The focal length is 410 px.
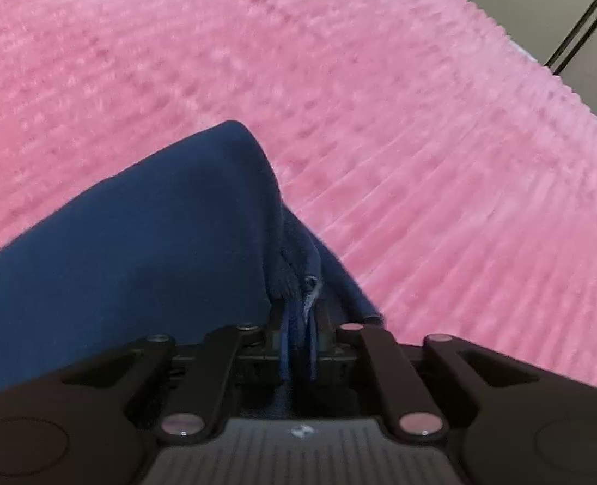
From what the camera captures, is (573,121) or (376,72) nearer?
(376,72)

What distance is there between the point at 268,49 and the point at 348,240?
0.525ft

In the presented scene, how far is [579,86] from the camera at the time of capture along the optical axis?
3.251ft

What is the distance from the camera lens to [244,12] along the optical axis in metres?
0.29

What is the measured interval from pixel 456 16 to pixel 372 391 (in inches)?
18.44

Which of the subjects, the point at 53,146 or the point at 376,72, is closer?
the point at 53,146

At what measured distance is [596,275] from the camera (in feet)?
0.85

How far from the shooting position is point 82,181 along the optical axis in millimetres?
190

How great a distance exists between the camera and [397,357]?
0.09 meters

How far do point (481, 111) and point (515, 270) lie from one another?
150 mm

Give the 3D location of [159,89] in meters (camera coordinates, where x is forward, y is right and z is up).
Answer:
(0.232, -0.088, 0.094)

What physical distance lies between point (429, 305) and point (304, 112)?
0.14 m

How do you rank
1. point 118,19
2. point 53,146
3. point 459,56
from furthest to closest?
1. point 459,56
2. point 118,19
3. point 53,146

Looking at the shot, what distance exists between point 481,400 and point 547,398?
1.4 cm

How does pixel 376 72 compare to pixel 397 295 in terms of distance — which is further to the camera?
pixel 376 72

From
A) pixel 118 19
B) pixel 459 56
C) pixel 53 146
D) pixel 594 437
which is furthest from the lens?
pixel 459 56

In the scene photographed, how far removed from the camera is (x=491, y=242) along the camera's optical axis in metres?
0.24

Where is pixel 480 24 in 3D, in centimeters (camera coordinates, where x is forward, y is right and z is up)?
(41.1, 22.5, 26.4)

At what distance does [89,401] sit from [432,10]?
1.547ft

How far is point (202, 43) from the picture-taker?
0.857 feet

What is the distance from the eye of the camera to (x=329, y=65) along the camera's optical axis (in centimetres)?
28.4

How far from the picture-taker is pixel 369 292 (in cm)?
20.5

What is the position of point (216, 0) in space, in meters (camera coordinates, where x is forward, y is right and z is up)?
(0.292, -0.069, 0.200)
